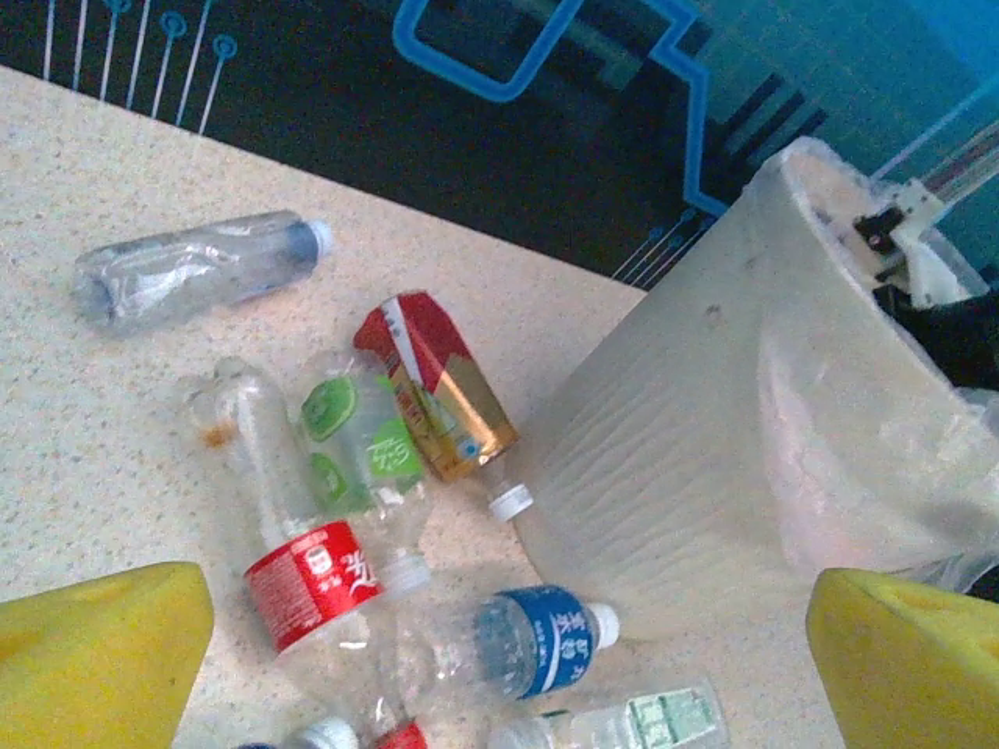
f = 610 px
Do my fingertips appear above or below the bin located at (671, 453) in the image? Below.
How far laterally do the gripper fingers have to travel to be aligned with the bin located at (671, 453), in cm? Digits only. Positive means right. 9.5
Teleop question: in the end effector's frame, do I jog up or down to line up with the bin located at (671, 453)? down
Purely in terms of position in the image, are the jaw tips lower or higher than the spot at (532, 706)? Higher.
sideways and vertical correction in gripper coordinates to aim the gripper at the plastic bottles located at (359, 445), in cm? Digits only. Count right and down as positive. [-9.1, 13.6]
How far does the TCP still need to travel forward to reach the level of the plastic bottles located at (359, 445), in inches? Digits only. 9.6
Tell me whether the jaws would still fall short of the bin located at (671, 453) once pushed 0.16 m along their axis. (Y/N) Y.
